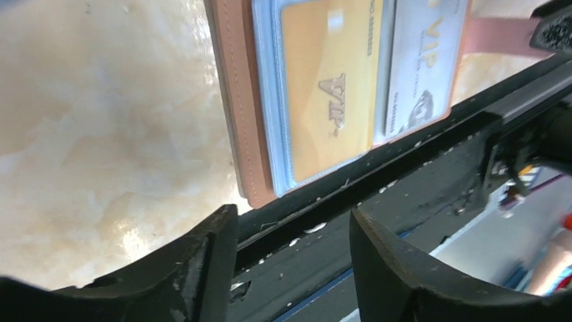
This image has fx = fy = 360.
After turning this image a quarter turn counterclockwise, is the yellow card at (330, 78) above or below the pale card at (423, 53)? Below.
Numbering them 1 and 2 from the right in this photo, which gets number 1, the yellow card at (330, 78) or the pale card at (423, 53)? The pale card.
